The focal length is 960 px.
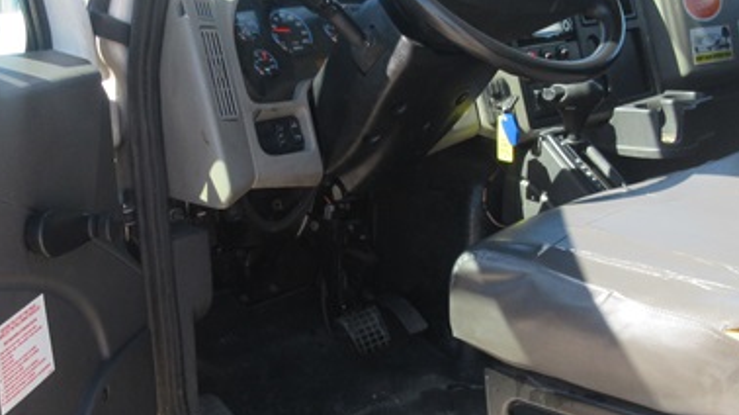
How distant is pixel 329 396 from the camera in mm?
2183

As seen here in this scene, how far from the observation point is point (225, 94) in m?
1.64

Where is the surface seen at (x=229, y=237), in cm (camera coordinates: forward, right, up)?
(213, -31, -7)

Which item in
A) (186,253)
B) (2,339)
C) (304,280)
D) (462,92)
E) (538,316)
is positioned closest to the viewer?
(2,339)

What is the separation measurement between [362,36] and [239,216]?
1.60 feet

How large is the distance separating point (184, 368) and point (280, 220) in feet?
1.96

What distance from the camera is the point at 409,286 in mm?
2517

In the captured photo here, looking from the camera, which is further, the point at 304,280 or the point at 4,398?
the point at 304,280

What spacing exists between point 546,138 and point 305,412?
925 mm

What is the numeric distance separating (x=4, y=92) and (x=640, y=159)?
6.89 ft

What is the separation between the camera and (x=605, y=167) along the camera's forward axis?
250 centimetres

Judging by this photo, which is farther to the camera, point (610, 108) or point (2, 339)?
point (610, 108)

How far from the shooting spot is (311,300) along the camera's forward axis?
8.04 ft

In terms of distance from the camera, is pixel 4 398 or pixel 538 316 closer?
pixel 4 398

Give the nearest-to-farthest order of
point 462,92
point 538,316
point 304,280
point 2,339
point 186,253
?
point 2,339
point 538,316
point 186,253
point 462,92
point 304,280

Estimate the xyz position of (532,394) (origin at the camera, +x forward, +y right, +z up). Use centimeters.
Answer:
(138, 23, -27)

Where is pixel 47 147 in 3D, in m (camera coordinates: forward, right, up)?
(1.26, -0.43, 0.08)

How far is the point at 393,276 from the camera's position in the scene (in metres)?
2.54

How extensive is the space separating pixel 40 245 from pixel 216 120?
0.49 m

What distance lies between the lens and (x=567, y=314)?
131 centimetres

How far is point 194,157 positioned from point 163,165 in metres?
0.18

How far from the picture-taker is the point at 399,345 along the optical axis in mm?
2399

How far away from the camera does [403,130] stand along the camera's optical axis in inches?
77.3
